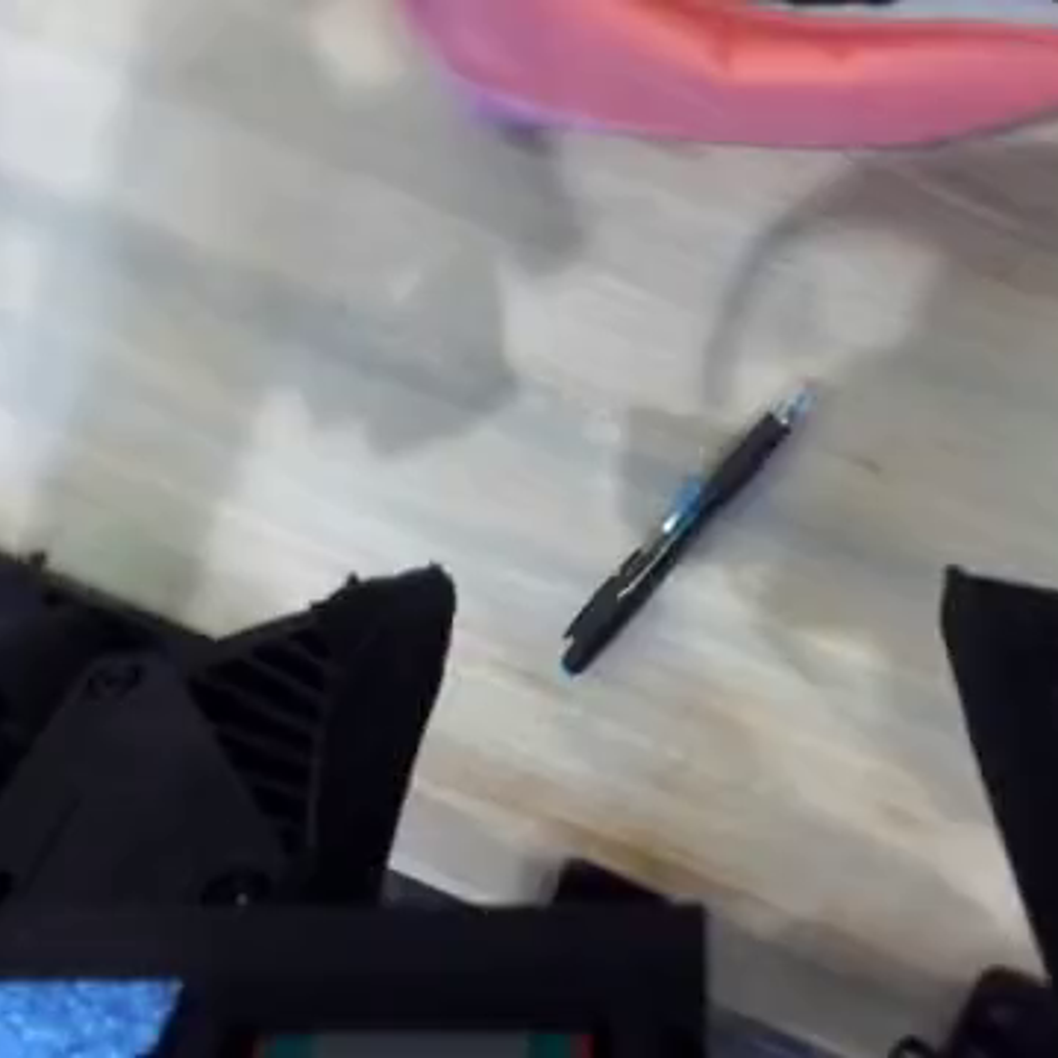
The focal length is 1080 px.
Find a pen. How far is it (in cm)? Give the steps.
Position in the image: (683, 530)
Endpoints: (562, 661), (800, 389)
Apparent size = √((800 - 562)² + (661 - 389)²) = 361 px
True size ≈ 13.8 cm
Depth = focal length · true size / apparent size = 1080 · 13.8 / 361 = 41.3 cm
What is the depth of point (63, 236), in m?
0.41
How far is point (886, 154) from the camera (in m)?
0.35
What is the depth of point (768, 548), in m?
0.40
